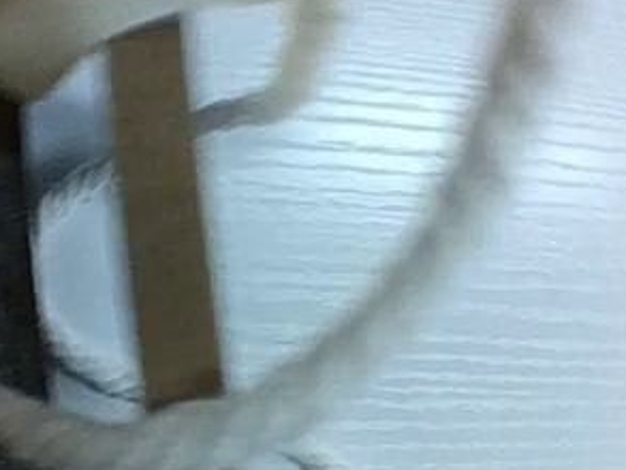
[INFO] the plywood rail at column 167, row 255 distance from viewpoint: 3.4 inches
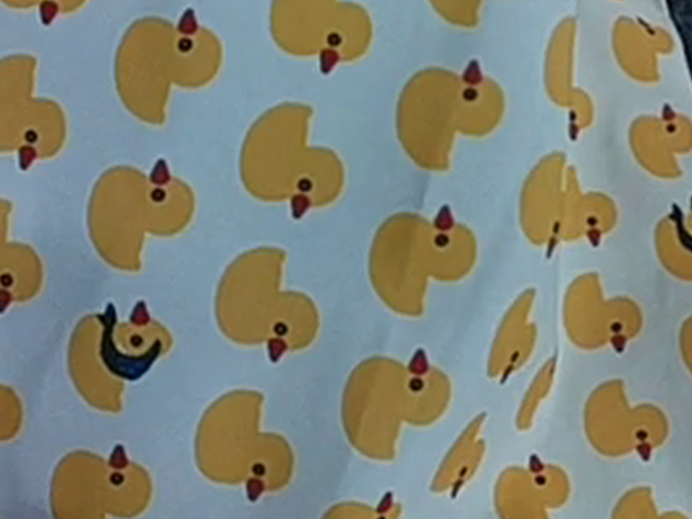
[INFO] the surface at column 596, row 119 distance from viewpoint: 6.8 inches
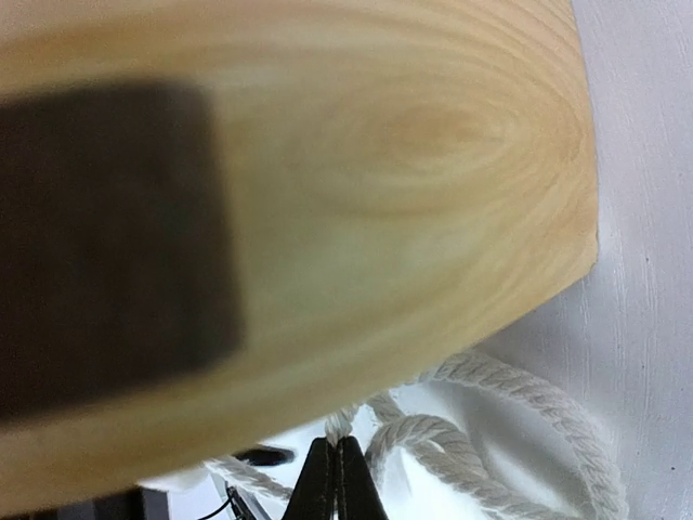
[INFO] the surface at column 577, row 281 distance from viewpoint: 2.1 inches
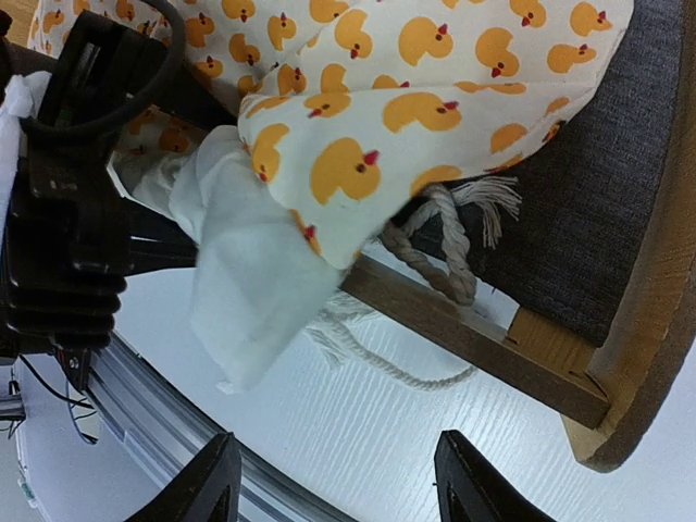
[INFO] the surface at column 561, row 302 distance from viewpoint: 4.2 inches
